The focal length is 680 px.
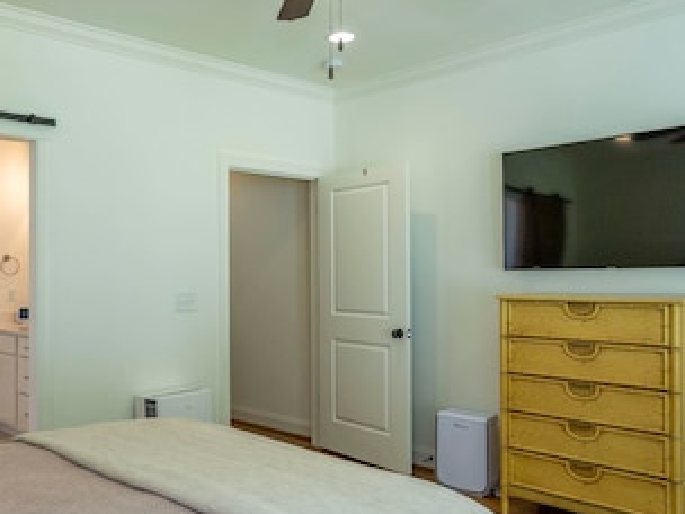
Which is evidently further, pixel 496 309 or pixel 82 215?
pixel 496 309

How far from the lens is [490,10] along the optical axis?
11.9ft

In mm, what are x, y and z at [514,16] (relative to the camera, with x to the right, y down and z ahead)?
(866, -1235, 3740)

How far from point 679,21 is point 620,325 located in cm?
151

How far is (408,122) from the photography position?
4.60 metres

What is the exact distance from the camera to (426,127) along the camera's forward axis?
4517mm

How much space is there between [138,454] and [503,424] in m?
2.20

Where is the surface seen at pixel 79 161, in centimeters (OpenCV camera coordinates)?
(-142, -51, 355)

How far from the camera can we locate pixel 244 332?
19.2ft

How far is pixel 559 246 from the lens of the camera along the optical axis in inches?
150

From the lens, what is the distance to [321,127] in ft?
16.2

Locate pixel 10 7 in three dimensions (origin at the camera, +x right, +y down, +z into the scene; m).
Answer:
(-1.64, -1.23, 3.23)

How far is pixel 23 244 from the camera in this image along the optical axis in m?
5.43

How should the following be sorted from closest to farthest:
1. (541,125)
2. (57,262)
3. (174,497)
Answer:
(174,497)
(57,262)
(541,125)

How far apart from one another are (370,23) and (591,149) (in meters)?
1.30

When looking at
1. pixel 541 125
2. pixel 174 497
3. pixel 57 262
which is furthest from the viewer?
pixel 541 125

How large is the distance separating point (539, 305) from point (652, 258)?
0.56 m

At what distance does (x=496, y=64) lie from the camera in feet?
13.8

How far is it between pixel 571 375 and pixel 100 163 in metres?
2.64

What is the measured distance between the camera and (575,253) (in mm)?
3763

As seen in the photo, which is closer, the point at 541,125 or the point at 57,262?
the point at 57,262

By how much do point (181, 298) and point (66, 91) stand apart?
1333mm
